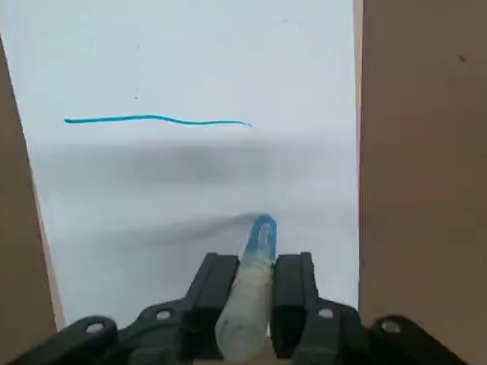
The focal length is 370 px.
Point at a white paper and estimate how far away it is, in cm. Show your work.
Position in the image: (193, 46)
Edges: (21, 125), (355, 120)
Span in the image = √((355 − 21)² + (125 − 120)²) = 334 px
True span ≈ 21.7 cm
Depth = focal length × true span ÷ span in the image = 370 × 21.7 ÷ 334 = 24.0 cm
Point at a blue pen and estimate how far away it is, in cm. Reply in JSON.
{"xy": [251, 280], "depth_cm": 12.4}
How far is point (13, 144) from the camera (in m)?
0.23
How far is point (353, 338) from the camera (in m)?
0.10
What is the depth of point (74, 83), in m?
0.23
